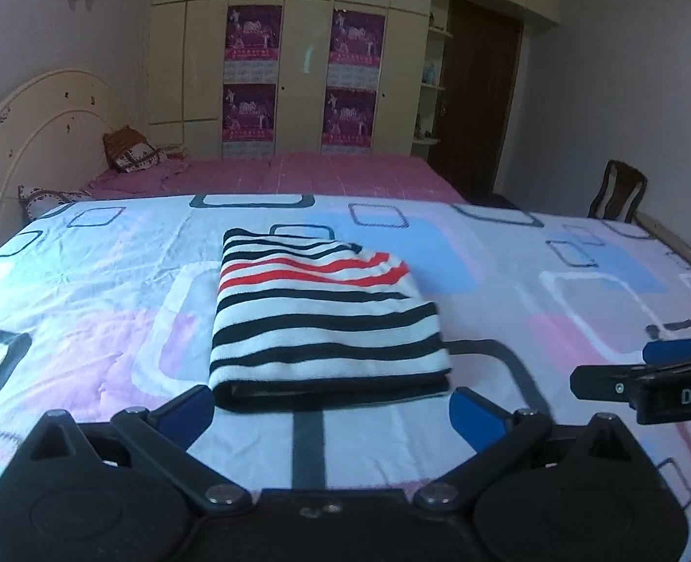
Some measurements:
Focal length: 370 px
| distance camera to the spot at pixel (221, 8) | 2.0 meters. |
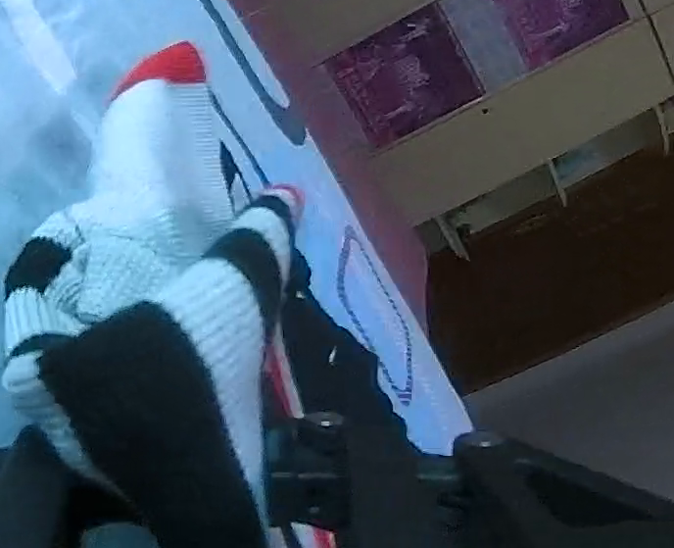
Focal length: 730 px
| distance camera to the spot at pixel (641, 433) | 3.1 meters. |
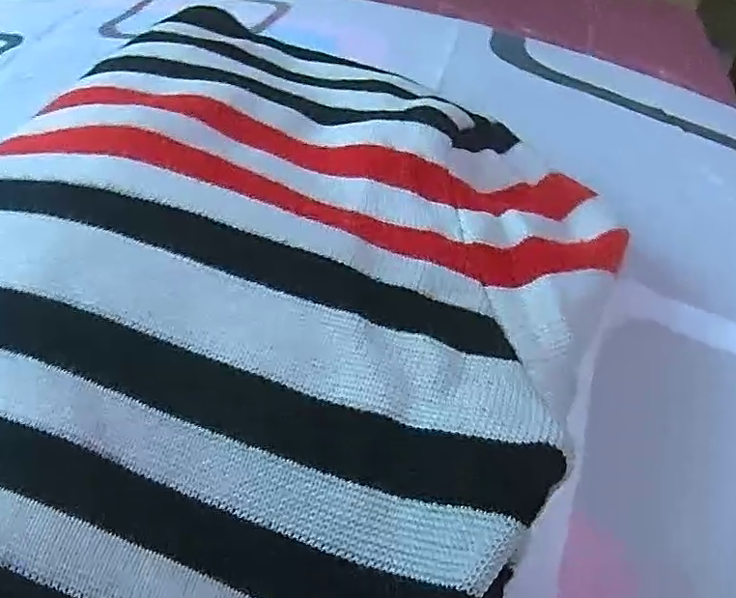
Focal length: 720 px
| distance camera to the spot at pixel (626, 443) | 0.2 meters. |
